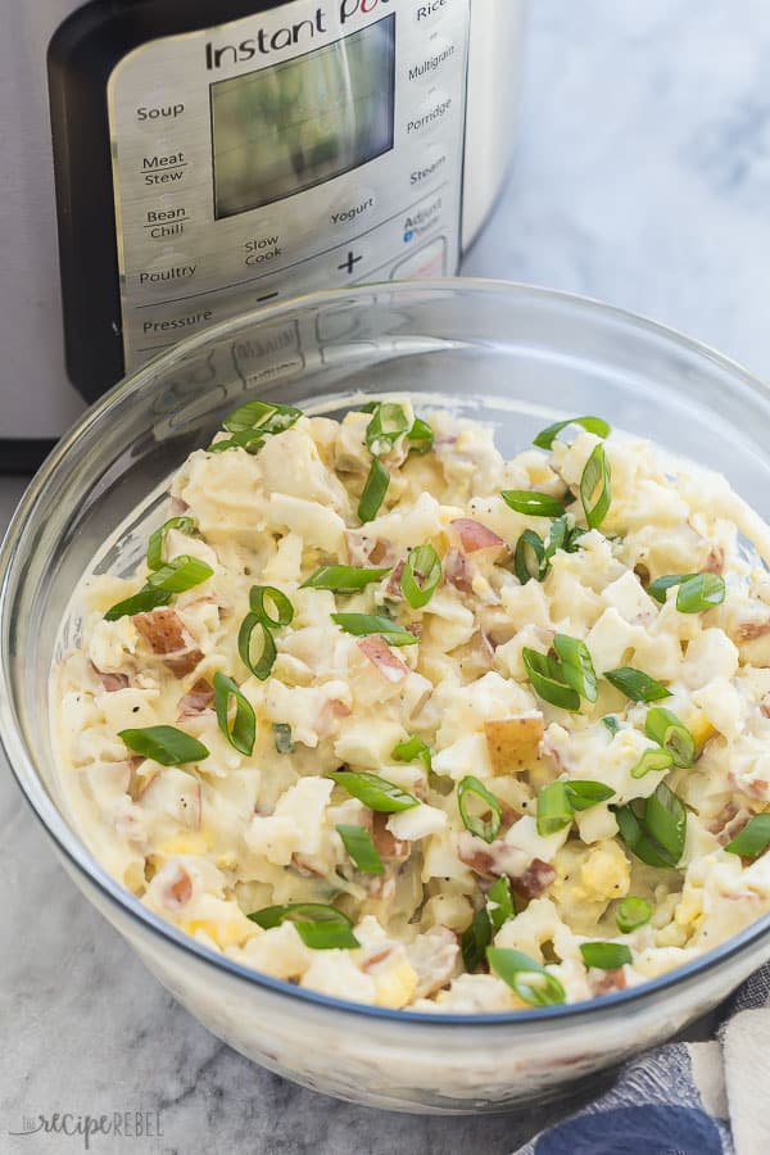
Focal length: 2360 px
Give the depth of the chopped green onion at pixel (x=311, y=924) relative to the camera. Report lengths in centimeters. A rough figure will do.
64 centimeters
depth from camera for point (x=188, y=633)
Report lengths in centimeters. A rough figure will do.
70 centimeters
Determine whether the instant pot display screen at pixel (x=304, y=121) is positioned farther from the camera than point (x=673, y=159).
no
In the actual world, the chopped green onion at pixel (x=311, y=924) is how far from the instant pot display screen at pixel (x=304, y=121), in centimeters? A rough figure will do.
25 centimeters
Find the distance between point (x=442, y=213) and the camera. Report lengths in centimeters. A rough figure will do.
80 centimeters
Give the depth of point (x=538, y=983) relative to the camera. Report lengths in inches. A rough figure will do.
25 inches
